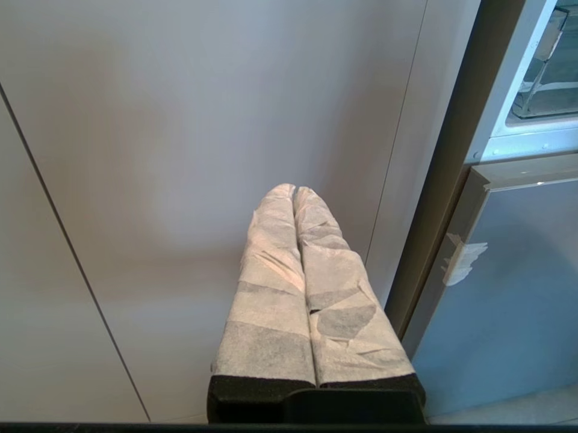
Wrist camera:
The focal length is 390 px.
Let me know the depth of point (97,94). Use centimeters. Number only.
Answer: 39.5
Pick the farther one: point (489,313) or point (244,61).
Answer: point (489,313)
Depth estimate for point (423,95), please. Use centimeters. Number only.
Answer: 51.6
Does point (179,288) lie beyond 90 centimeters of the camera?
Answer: no
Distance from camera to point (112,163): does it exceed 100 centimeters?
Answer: no
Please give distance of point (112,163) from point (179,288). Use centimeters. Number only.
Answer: 24.9
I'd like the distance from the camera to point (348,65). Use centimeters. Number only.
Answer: 45.8
